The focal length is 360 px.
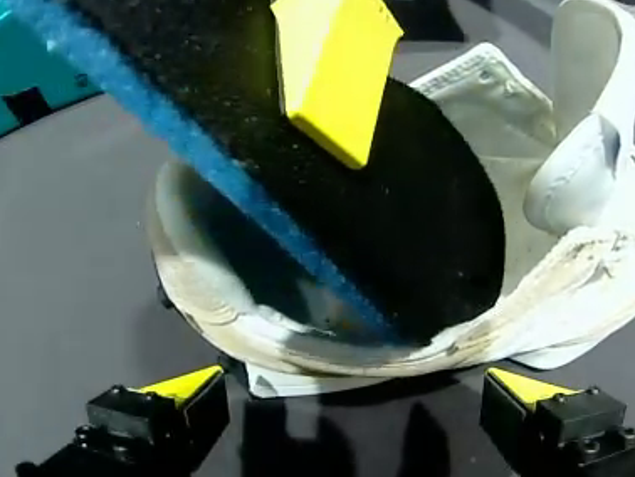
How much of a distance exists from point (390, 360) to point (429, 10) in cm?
38.7

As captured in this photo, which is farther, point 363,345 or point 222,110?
point 363,345

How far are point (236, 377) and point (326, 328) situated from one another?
100 mm

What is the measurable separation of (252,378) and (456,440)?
10.6 centimetres

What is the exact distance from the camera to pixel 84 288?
0.204 metres

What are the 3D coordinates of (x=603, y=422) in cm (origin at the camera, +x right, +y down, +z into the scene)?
(6.4, 4.3, 5.4)

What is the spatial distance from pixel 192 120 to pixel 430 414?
6.65 inches

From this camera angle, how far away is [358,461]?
148 millimetres

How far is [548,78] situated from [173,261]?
355 mm

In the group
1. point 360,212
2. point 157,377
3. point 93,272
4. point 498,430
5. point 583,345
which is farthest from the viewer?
point 93,272

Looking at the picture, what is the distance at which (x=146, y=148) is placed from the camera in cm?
25.4

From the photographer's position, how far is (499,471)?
5.32 inches

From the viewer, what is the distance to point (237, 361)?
177 mm

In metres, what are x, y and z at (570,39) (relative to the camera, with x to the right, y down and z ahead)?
(0.081, -0.069, 0.083)

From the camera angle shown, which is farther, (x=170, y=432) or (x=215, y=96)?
(x=170, y=432)

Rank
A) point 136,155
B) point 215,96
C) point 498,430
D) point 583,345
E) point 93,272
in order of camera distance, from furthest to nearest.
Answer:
point 136,155 → point 93,272 → point 583,345 → point 498,430 → point 215,96

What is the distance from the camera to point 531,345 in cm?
11.9

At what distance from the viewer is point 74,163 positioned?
260 mm

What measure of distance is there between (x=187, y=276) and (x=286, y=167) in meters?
0.045

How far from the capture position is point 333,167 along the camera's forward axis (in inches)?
2.45

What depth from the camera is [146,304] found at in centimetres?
19.5

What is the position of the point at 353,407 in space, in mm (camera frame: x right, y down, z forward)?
(16, 83, 161)

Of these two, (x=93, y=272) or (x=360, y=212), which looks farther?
(x=93, y=272)
